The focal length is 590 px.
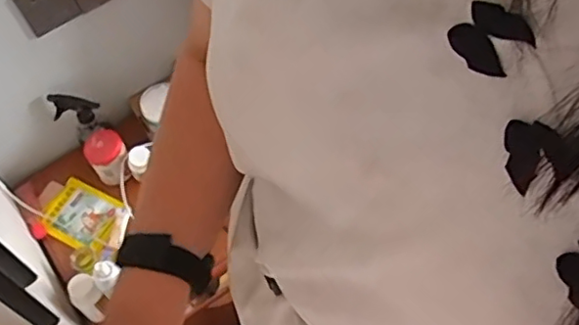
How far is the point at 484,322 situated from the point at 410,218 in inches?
1.84

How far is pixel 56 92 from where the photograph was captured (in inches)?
41.16

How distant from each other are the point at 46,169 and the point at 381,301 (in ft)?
3.286

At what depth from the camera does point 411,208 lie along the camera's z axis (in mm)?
230

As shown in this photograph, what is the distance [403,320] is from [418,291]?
27mm

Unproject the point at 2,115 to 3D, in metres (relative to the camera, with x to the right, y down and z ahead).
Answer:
(-0.489, -0.081, 1.004)

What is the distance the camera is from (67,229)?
1.078 m

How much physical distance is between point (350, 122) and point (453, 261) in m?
0.067

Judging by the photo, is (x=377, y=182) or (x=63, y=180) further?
(x=63, y=180)

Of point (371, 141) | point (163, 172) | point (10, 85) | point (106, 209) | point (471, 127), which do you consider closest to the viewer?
point (471, 127)

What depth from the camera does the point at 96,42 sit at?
103.5cm

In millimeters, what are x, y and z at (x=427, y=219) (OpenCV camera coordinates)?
(53, 22, 225)

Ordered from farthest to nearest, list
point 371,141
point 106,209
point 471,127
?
point 106,209 > point 371,141 > point 471,127

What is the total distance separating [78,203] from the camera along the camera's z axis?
1.095m

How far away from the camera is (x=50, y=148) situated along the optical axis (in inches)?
44.09

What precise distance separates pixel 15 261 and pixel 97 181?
18.15 inches

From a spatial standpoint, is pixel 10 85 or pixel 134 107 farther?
pixel 134 107

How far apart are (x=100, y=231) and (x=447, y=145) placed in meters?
0.957

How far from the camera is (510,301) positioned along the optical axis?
20.1 cm

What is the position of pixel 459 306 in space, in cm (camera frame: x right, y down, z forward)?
(6.3, 5.3, 21.9)

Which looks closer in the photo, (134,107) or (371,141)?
(371,141)

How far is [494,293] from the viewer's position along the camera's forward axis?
0.205m

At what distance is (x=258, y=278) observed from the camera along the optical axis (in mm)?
459
